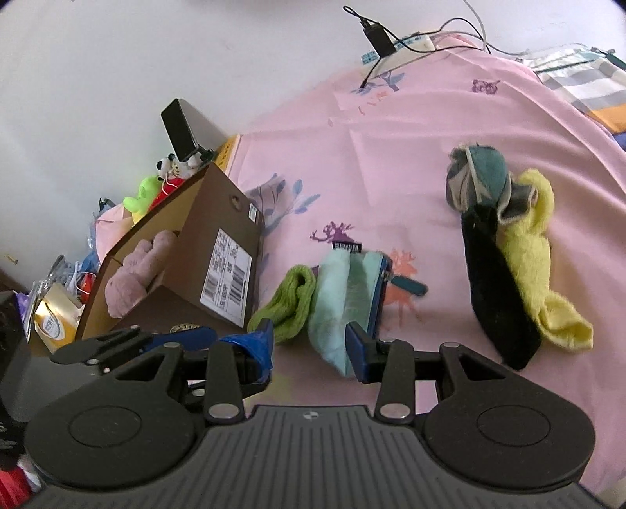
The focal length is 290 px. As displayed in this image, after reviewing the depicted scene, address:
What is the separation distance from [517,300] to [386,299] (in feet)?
0.36

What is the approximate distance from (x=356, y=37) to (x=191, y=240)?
1.936 ft

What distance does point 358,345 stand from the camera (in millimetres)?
102

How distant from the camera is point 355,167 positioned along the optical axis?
35.1cm

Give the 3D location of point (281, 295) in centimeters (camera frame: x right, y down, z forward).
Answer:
(-2.3, 3.0, 22.0)

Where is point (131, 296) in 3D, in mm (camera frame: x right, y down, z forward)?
(-243, 55, 337)

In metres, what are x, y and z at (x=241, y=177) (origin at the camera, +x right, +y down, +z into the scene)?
(-0.136, -0.151, 0.541)

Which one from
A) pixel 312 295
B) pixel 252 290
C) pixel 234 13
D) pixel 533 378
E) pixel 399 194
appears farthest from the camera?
pixel 234 13

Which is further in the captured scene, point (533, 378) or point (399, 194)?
point (399, 194)

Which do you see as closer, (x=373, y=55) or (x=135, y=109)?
(x=373, y=55)

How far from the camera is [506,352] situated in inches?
5.69

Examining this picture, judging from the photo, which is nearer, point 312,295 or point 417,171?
point 312,295

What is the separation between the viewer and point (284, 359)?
252 millimetres

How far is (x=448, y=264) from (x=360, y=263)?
0.237ft

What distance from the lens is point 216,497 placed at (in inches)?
1.29

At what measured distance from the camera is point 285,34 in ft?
1.71

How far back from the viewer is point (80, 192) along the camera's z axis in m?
0.81

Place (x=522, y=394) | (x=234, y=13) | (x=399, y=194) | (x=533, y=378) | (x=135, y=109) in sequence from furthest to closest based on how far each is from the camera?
(x=135, y=109) → (x=234, y=13) → (x=399, y=194) → (x=533, y=378) → (x=522, y=394)

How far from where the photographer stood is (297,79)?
2.009 ft

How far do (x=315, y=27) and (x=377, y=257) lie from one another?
58.1cm

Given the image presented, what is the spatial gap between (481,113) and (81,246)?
146.0 centimetres

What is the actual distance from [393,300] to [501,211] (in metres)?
0.11

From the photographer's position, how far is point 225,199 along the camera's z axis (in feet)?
1.14
